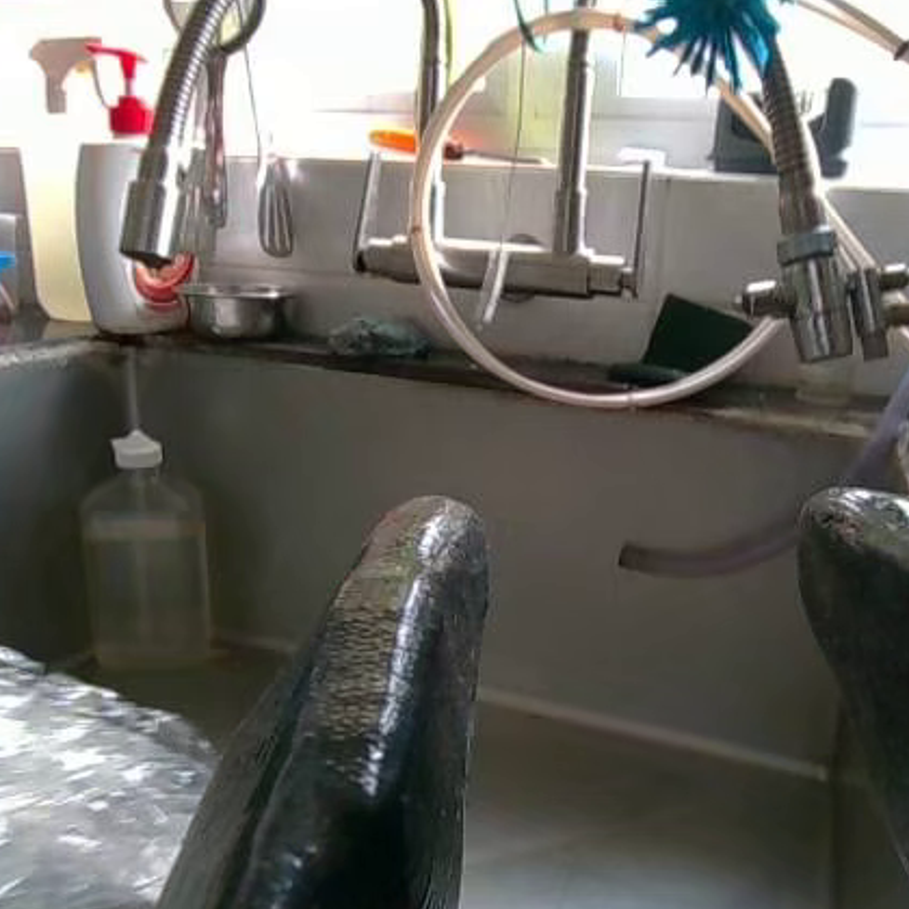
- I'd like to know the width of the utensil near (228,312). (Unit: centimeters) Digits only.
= 3.7
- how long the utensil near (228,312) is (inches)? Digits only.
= 2.6
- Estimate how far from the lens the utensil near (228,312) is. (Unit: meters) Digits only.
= 0.600
